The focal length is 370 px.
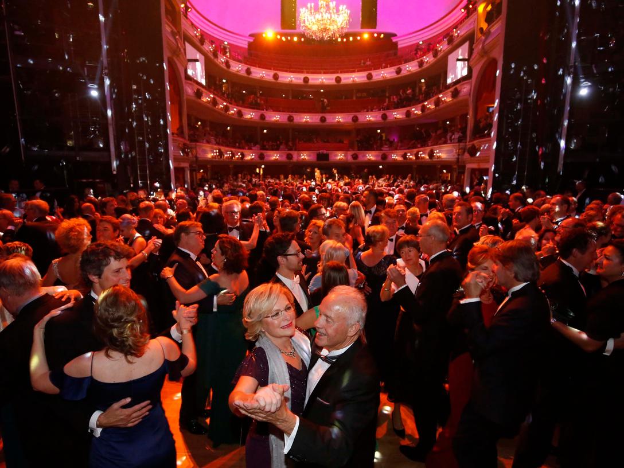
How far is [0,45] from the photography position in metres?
8.22

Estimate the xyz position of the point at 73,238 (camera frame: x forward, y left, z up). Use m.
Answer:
(3.01, 1.95, -0.04)

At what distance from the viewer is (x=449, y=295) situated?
290 centimetres

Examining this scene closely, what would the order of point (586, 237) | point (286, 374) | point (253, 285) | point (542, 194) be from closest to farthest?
point (286, 374) < point (586, 237) < point (253, 285) < point (542, 194)

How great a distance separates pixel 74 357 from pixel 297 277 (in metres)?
1.57

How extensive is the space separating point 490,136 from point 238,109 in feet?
56.7

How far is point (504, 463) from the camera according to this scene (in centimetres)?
309

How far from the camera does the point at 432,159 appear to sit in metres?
21.9

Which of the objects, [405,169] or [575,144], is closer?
[575,144]

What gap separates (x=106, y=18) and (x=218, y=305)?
10.6 meters

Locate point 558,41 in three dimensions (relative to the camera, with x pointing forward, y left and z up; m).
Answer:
(9.87, -6.46, 5.05)

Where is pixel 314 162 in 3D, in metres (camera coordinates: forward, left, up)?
(30.74, -0.15, 5.90)

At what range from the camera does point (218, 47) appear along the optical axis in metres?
26.5

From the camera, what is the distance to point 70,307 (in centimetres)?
210

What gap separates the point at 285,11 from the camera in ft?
80.4

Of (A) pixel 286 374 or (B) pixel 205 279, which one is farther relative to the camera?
(B) pixel 205 279

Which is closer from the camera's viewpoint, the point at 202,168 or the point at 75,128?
the point at 75,128

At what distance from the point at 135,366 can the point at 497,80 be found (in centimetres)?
1394

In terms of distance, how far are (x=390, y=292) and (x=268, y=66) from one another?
3227 cm

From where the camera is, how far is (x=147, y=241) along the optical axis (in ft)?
14.9

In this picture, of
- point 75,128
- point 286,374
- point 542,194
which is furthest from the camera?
point 75,128

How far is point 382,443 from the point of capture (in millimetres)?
3300

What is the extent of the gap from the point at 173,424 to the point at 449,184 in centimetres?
1923
